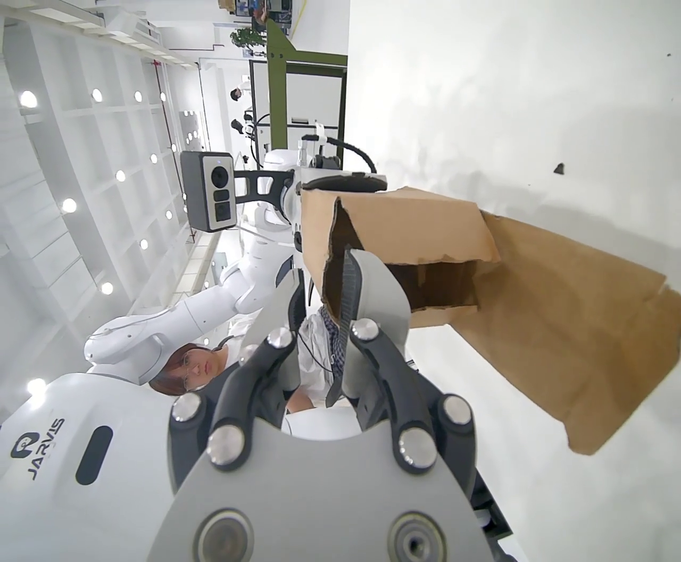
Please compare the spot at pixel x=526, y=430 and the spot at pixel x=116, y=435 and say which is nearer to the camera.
The spot at pixel x=526, y=430
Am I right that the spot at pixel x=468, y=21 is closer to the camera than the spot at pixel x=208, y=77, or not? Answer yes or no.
Yes
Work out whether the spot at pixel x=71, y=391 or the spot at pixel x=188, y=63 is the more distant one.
The spot at pixel x=188, y=63
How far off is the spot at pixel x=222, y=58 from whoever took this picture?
4967 millimeters
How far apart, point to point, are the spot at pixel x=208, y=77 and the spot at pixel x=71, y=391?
6786 millimeters
